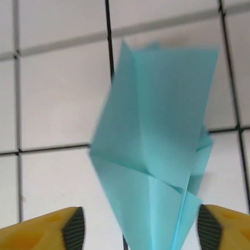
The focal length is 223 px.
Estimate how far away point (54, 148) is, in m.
0.20
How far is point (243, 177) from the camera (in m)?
0.17
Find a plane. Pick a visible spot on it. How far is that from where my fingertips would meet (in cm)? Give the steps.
Where the fingertips would meet: at (141, 217), depth ≈ 9.3 cm
Plane: at (153, 139), depth ≈ 18.7 cm
Ahead = object depth − fingertip depth = 18.7 − 9.3 = 9.4 cm
Right of the fingertips ≈ 1.2 cm
Down from the fingertips ≈ -3.1 cm
Total distance = √(ahead² + right² + down²) = √(9.4² + 1.2² + (-3.1)²) = 10.0 cm
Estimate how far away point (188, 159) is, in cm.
17.9
